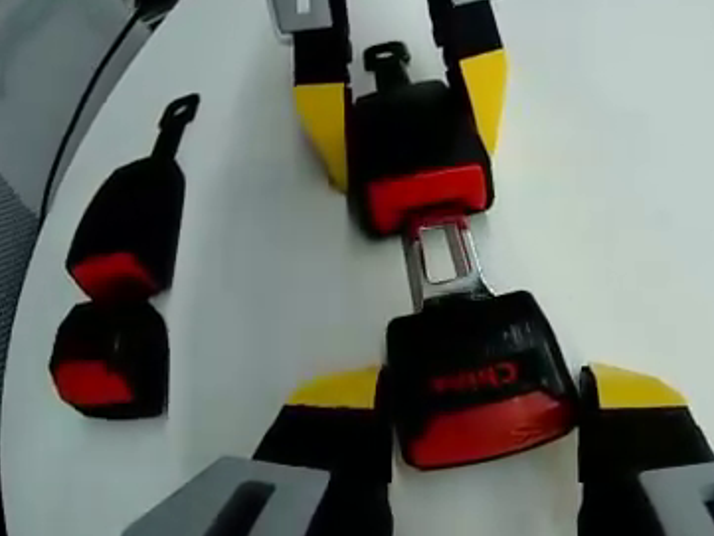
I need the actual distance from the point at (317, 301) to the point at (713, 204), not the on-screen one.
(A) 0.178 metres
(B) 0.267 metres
(A)
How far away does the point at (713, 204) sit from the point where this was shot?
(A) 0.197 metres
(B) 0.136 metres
(B)
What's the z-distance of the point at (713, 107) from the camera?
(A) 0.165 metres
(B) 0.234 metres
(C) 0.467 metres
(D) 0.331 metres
(A)
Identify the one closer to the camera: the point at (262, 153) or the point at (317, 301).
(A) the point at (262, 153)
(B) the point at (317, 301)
(B)
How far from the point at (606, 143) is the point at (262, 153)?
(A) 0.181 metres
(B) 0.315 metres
(A)
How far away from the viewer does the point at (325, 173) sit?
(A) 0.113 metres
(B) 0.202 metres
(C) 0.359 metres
(B)
